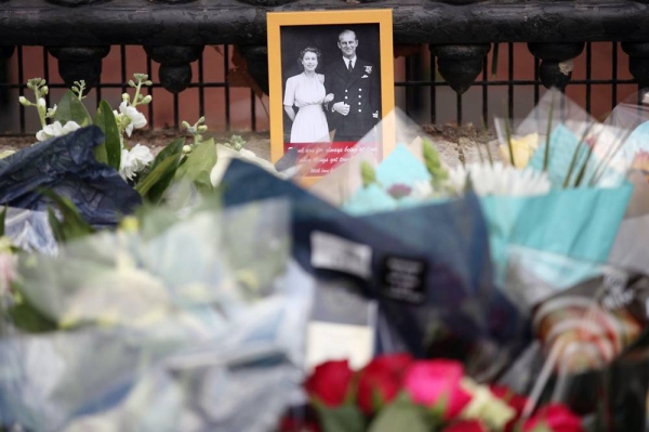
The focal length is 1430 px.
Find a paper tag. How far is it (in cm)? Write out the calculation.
Position in the image: (339, 343)
Opposite edges: (306, 343), (373, 344)
Size in pixels = sqrt((373 - 306)**2 + (344 - 343)**2) = 67 px
Actual size ~ 7.0 cm
Depth = focal length * actual size / size in pixels = 1430 * 7.0 / 67 = 149.4 cm
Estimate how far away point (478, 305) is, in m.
1.495
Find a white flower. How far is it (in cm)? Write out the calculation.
Position in the image: (499, 180)
Opposite edges: (449, 175), (550, 184)
Size in pixels = sqrt((550 - 449)**2 + (184 - 175)**2) = 101 px
Actual size ~ 11.9 cm
Depth = focal length * actual size / size in pixels = 1430 * 11.9 / 101 = 168.5 cm
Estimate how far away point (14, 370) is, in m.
1.482
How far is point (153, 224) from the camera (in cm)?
149.7
